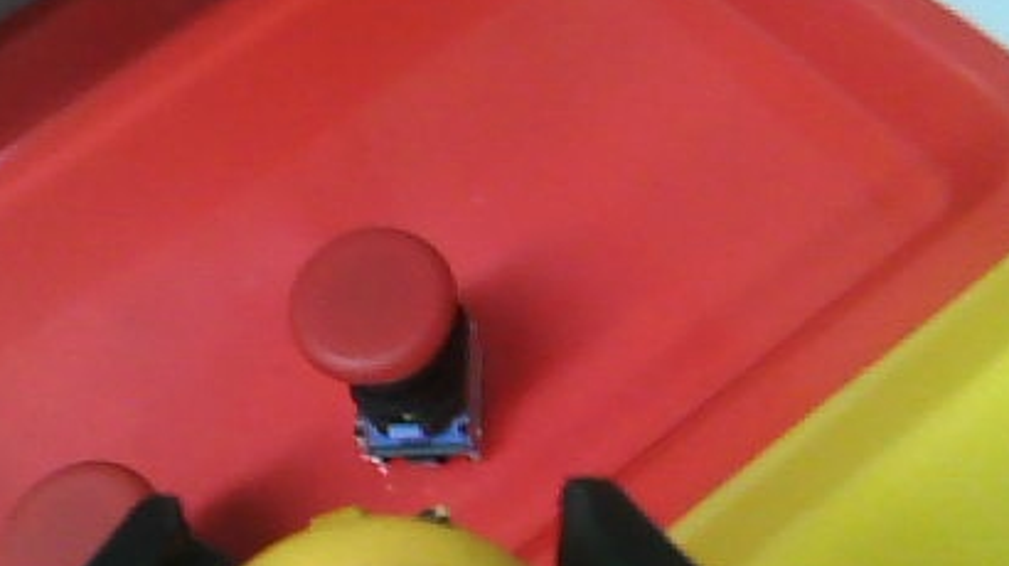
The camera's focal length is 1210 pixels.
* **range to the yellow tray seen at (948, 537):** 0.294 m
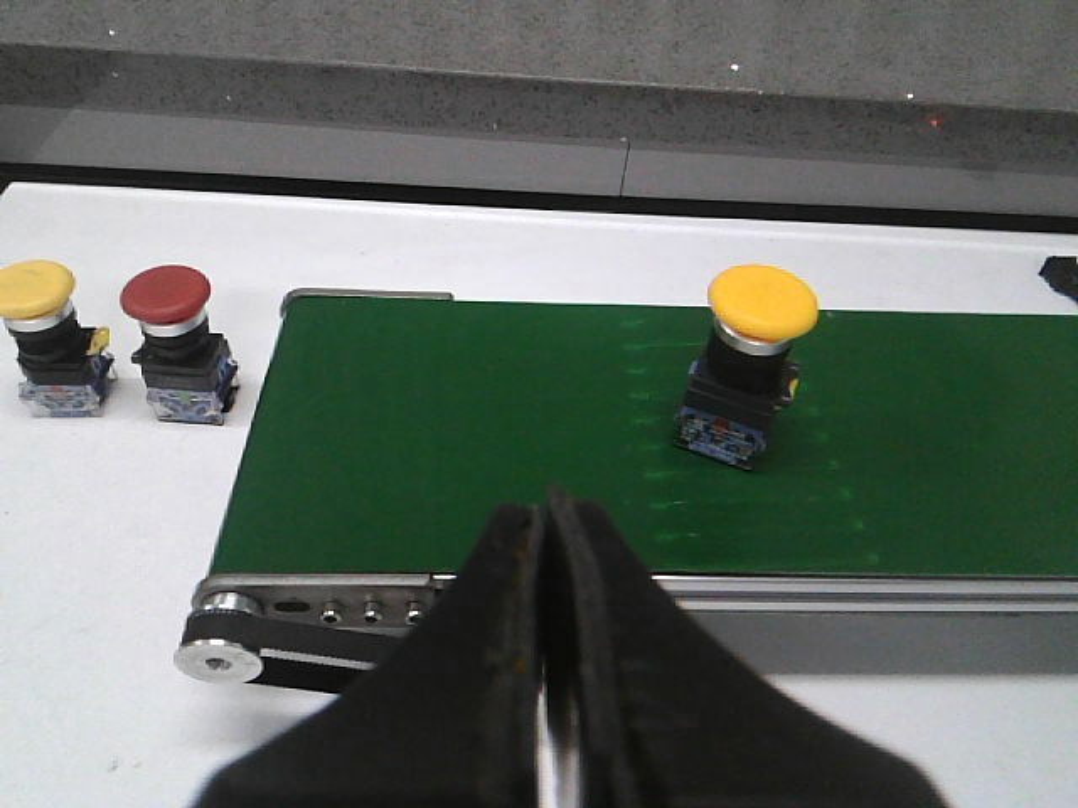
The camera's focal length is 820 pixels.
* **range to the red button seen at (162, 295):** 0.374 m
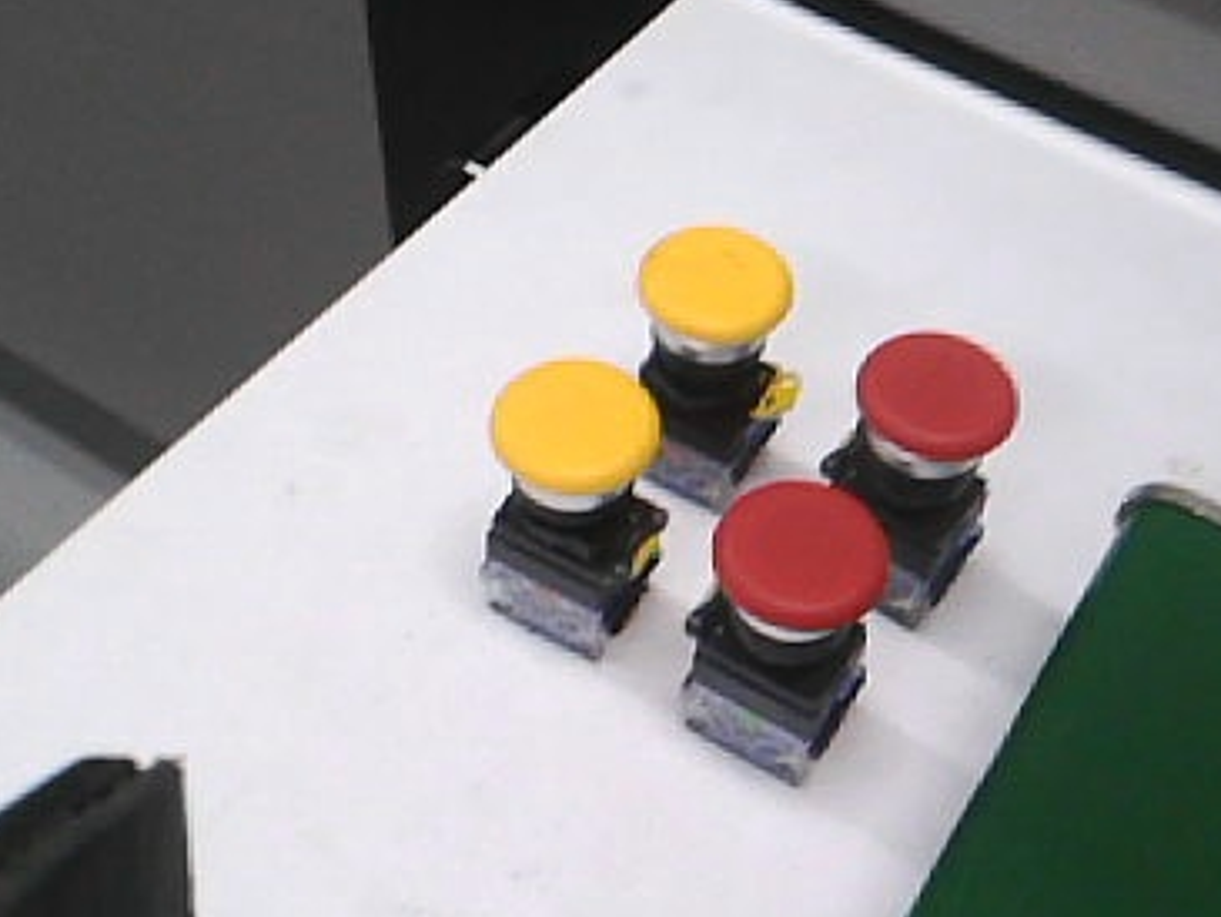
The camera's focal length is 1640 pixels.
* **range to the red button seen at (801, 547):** 0.346 m
